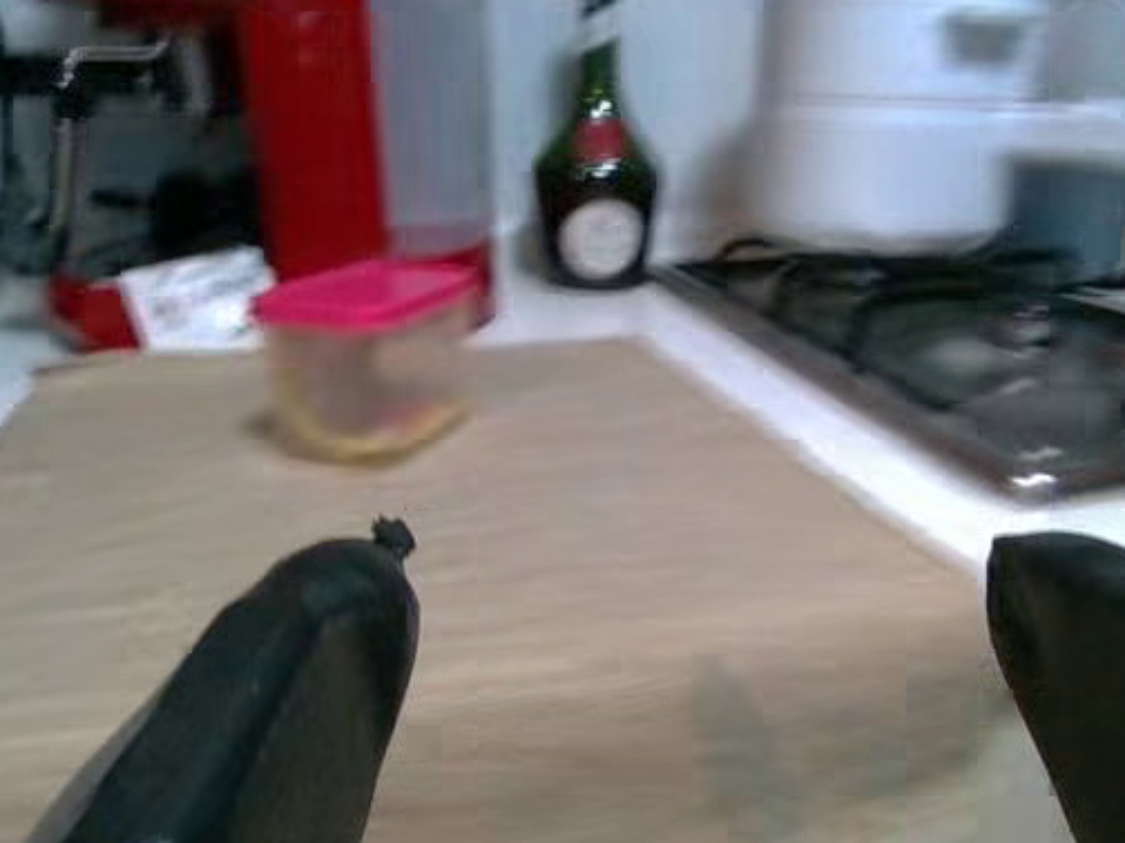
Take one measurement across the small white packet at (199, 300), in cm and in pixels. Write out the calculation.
True size: about 5.4 cm
Endpoints: (190, 257), (210, 351)
Apparent size = sqrt((210 - 190)^2 + (351 - 257)^2) = 96 px
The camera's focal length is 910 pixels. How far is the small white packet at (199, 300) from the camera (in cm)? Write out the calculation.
Depth = focal length * true size / apparent size = 910 * 5.4 / 96 = 51.2 cm
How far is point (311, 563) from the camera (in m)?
0.08
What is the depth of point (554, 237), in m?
0.69
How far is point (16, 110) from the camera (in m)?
0.52
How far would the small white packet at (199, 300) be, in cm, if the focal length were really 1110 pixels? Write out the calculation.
Depth = focal length * true size / apparent size = 1110 * 5.4 / 96 = 62.4 cm
